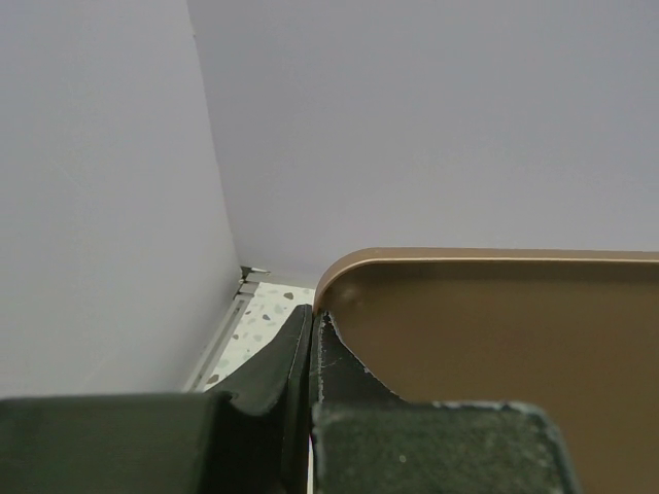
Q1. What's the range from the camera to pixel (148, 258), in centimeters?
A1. 47.9 centimeters.

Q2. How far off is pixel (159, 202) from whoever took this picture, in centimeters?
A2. 48.6 centimeters.

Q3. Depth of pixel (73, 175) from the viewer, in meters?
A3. 0.359 meters.

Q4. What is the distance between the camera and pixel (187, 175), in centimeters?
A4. 54.0 centimeters.

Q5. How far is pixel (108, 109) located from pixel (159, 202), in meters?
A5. 0.125 meters.

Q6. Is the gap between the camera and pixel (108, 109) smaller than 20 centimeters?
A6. No.

